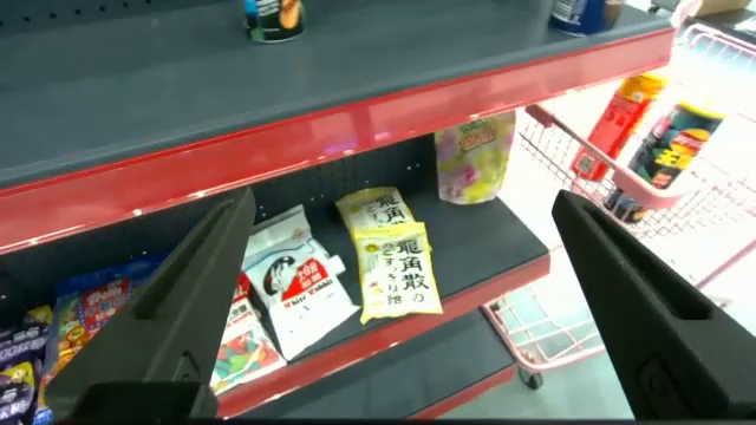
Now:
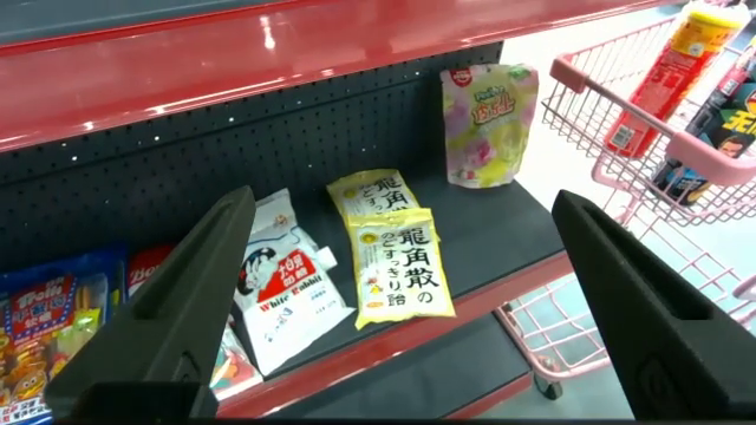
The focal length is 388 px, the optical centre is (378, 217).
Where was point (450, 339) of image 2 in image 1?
[444, 333]
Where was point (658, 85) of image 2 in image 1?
[611, 123]
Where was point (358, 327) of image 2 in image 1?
[363, 322]
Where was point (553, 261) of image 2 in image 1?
[530, 266]
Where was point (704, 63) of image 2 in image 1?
[644, 107]
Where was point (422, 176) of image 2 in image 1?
[417, 194]
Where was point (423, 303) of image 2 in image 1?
[416, 303]
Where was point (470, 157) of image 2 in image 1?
[458, 178]
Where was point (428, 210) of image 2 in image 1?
[422, 224]
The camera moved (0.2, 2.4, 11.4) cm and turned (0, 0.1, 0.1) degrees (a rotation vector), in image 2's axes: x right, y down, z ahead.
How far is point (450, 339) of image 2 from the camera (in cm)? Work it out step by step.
Match in image 1: (444, 333)
Lens distortion: small
Without the rotation = (444, 333) rotated by (0, -0.1, -0.1) degrees = (444, 333)
Shift in x = 444 - 450 = -6 px, too small to triangulate
Estimated depth ≈ 89.5 cm
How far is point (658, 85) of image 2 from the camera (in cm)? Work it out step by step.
Match in image 1: (611, 123)
Lens distortion: small
Without the rotation = (611, 123) rotated by (0, -0.1, -0.1) degrees = (610, 123)
Shift in x = 610 - 658 = -48 px
Pixels from centre = 610 - 378 = 232 px
Depth = (focal length × move right - pixels from centre × move ahead) / shift = (388 × 0.2 - 232 × 11.4) / (-48) = (77.6 - 2644.8) / (-48) = -2567.2 / (-48) = 53.5 cm
